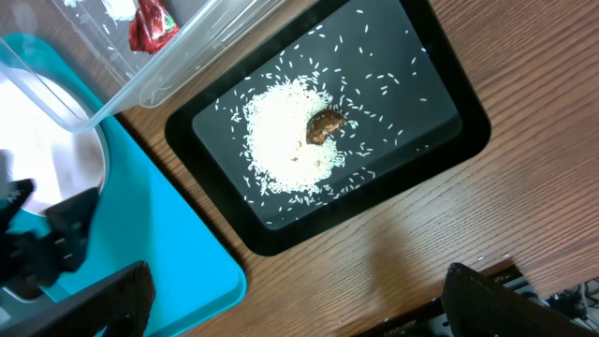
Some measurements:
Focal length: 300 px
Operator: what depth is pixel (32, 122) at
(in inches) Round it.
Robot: About 14 inches
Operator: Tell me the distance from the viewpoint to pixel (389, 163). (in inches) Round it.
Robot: About 13 inches
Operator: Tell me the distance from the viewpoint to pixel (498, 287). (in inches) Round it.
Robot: About 3 inches
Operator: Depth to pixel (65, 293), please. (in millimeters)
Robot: About 469 millimeters
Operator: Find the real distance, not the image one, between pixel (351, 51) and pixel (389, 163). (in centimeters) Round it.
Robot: About 12 centimeters
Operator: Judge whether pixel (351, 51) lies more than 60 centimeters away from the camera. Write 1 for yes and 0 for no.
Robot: 0
